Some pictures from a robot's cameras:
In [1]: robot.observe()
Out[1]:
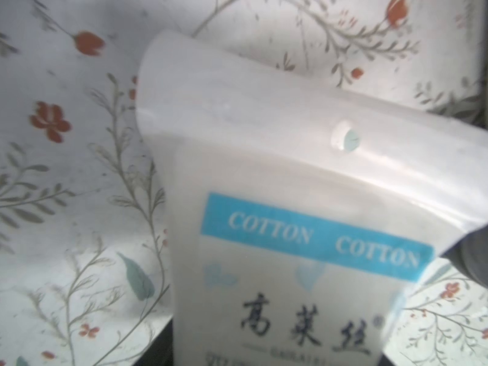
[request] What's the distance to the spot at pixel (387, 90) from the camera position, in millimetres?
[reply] Estimated at 104 mm.
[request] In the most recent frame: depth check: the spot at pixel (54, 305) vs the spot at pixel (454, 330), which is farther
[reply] Farther: the spot at pixel (454, 330)
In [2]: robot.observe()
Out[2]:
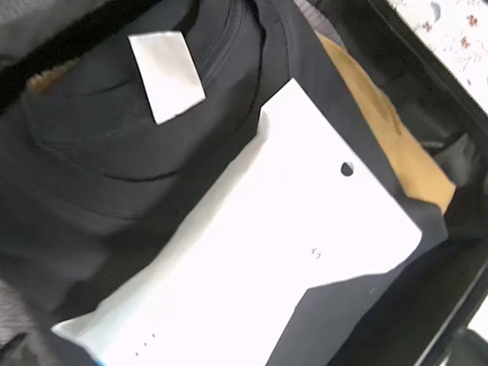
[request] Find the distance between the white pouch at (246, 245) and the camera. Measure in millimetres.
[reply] Estimated at 212 mm.
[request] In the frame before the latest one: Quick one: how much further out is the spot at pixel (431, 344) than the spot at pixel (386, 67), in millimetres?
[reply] By about 63 mm.
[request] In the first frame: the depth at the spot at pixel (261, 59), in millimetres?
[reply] Close to 99 mm.
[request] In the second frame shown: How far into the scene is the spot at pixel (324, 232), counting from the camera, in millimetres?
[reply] Approximately 223 mm.
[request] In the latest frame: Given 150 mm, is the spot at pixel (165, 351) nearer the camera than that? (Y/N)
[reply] N
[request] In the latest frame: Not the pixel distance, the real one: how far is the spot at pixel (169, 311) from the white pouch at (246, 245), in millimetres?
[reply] Looks like 46 mm.
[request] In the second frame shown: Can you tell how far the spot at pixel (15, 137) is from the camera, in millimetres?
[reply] 226 mm from the camera.
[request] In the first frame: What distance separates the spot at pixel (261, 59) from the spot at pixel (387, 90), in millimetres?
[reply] Estimated: 69 mm.
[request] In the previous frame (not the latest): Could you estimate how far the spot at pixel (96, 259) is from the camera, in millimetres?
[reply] Close to 128 mm.
